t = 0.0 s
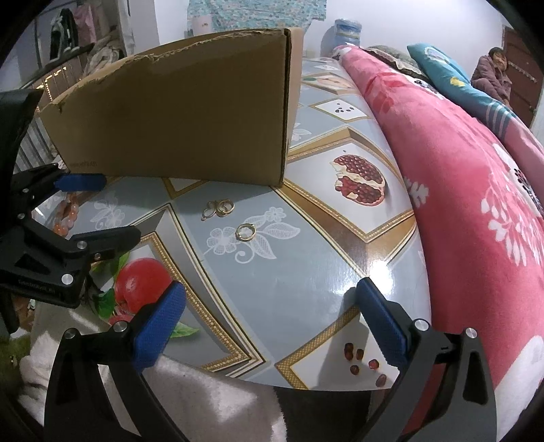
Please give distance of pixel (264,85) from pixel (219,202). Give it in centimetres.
~8.9 centimeters.
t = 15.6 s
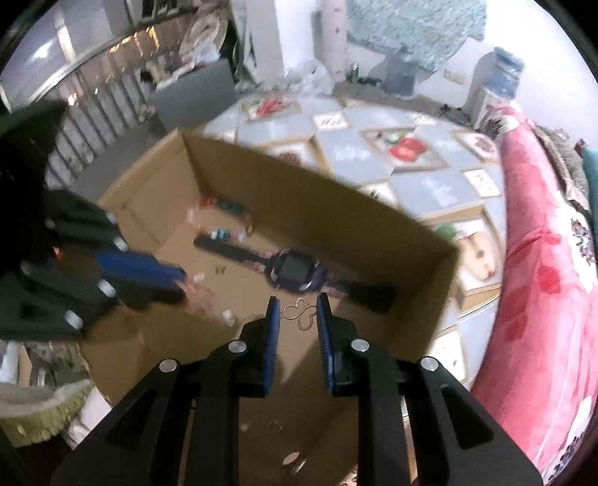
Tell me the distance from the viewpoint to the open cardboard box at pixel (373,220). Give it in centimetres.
~15.5 centimeters.
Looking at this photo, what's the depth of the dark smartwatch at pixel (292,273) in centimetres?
~22.5 centimeters.
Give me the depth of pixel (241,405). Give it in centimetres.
~17.5 centimeters.
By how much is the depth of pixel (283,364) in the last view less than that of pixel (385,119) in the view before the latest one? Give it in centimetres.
9.3 centimeters.
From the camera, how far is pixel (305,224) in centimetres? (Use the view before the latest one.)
~14.0 centimeters.
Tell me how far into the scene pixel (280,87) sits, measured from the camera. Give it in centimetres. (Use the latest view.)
~143.1 centimeters.
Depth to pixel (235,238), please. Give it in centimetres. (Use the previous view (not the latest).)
~13.5 centimeters.
